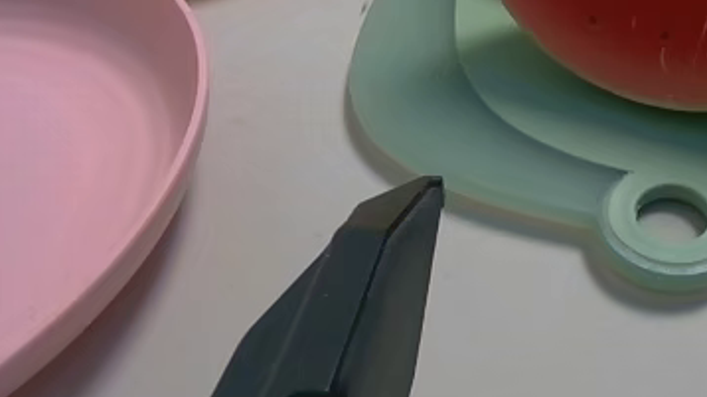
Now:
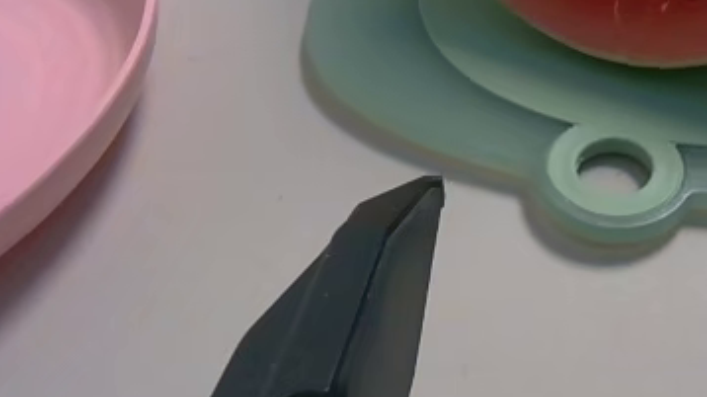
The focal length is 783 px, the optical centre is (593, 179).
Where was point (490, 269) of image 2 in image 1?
[558, 322]
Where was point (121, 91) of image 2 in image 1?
[184, 164]
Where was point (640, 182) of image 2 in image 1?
[700, 228]
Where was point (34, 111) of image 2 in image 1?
[89, 184]
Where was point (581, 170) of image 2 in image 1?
[639, 218]
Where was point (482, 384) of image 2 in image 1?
out of view
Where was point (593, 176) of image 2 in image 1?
[652, 223]
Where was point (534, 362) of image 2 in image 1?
out of view
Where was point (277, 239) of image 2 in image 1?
hidden
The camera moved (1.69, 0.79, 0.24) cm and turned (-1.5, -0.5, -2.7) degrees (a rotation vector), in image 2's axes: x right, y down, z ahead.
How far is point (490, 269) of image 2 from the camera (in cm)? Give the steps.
Match in image 1: (558, 322)
Lens distortion: small
Without the rotation = (558, 322) rotated by (1.5, 0.5, 2.7) degrees = (559, 299)
Disparity in x = 559 - 490 = 69 px
Pixels from centre = 559 - 593 = -34 px
Depth = (focal length * move right - pixels from centre * move ahead) / disparity = (783 * 1.69 - (-34) * 0.24) / 69 = (1323.27 - (-8.16)) / 69 = 1331.43 / 69 = 19.3 cm
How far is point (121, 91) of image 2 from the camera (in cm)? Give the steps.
Match in image 1: (184, 164)
Lens distortion: small
Without the rotation = (184, 164) rotated by (1.5, 0.5, 2.7) degrees = (194, 125)
Disparity in x = 194 - 121 = 73 px
Pixels from centre = 194 - 593 = -399 px
Depth = (focal length * move right - pixels from centre * move ahead) / disparity = (783 * 1.69 - (-399) * 0.24) / 73 = (1323.27 - (-95.76)) / 73 = 1419.03 / 73 = 19.4 cm
